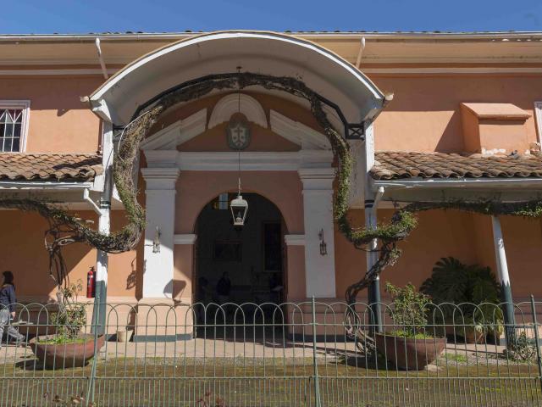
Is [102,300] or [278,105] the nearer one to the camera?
[102,300]

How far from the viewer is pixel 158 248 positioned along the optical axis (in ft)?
33.8

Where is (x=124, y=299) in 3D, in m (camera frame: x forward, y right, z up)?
(10.30, -3.22, -2.12)

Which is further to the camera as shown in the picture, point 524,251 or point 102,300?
point 524,251

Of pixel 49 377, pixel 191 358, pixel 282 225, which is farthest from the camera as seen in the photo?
pixel 282 225

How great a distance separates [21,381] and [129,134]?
452 centimetres

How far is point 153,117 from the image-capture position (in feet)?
30.0

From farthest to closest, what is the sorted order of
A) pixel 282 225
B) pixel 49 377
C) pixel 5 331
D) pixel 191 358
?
pixel 282 225, pixel 5 331, pixel 191 358, pixel 49 377

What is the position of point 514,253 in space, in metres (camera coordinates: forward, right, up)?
(10.55, 5.17, -1.06)

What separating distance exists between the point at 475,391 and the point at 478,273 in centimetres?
477

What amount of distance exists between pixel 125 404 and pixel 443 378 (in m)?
3.96

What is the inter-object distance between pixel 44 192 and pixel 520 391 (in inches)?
325

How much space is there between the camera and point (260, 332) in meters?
12.0

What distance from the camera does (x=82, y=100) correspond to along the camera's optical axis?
8.14 meters

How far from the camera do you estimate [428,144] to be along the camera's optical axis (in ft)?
37.4

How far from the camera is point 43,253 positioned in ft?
34.5

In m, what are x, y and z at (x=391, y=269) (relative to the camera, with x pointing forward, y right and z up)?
(10.91, 2.69, -1.47)

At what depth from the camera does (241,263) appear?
1698 centimetres

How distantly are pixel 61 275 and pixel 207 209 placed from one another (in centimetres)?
797

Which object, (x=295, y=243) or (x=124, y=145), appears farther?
(x=295, y=243)

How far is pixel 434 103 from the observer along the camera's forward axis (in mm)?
11597

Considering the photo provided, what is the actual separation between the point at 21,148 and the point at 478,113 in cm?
1050

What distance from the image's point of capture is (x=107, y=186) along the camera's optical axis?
8.97 metres
